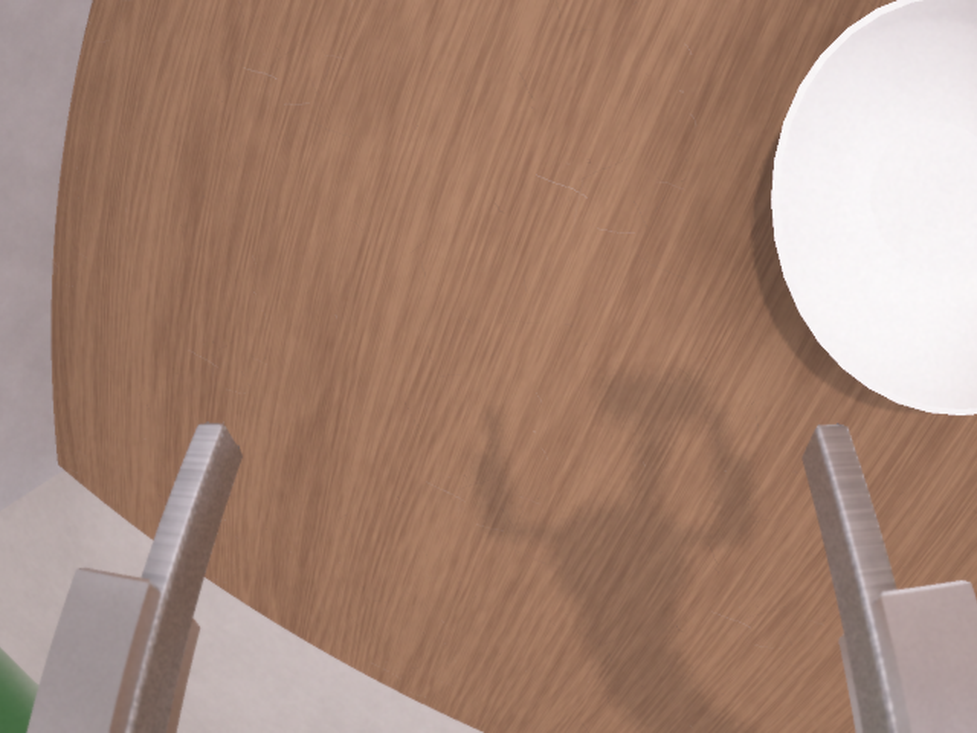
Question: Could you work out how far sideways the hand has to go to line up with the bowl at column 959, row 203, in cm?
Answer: 20.9 cm to the right

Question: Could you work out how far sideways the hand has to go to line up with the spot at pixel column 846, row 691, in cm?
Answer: 20.8 cm to the right

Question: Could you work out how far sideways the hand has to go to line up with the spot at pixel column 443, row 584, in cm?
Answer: 8.3 cm to the left

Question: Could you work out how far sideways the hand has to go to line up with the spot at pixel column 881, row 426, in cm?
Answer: 18.4 cm to the right

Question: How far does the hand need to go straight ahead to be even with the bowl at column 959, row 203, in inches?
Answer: ~7.2 in

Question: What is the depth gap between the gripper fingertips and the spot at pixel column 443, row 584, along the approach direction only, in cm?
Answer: ~11.9 cm

